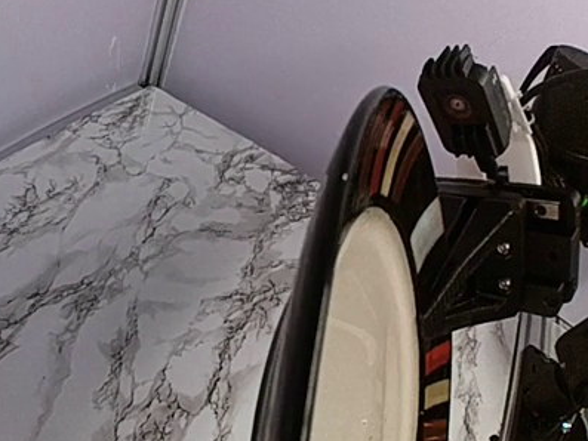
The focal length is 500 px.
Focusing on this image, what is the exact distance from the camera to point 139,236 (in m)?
0.559

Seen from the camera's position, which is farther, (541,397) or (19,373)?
(541,397)

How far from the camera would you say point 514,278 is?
0.243m

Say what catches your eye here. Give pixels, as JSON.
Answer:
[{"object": "plate", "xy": [353, 392]}]

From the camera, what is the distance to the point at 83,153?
0.626m

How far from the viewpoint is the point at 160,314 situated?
0.491 m

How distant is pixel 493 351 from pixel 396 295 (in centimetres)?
52.2

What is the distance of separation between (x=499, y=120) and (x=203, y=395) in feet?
1.164

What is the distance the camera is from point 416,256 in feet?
0.656

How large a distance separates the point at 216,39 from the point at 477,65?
633 mm

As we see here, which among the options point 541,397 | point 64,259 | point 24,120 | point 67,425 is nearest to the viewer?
point 67,425

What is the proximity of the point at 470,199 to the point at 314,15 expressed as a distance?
1.709ft

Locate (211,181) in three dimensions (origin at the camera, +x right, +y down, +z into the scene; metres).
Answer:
(-0.112, -0.054, 0.673)

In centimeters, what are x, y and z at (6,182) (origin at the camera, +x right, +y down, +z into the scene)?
(-34.9, -5.1, 54.0)

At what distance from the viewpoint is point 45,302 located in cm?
44.8

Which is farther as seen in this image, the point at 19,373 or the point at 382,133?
the point at 19,373

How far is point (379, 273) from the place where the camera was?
0.547 ft

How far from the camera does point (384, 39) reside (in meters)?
0.658
